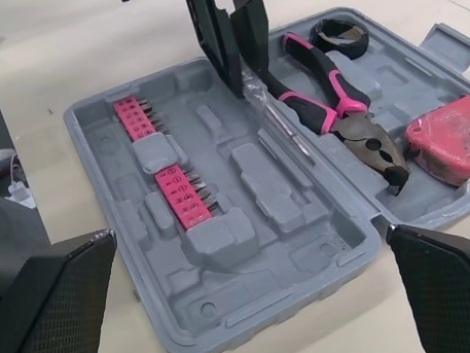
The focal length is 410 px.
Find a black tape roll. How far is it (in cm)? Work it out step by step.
Pixel: (341, 36)
Opposite edges: (311, 30), (367, 45)
Size in pixels = sqrt((367 - 311)^2 + (45 - 30)^2) = 58 px
True size: about 4.4 cm
Depth = focal length * true size / size in pixels = 410 * 4.4 / 58 = 31.1 cm
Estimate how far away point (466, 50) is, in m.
0.267
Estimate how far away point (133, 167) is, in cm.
25.9
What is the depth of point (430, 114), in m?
0.250
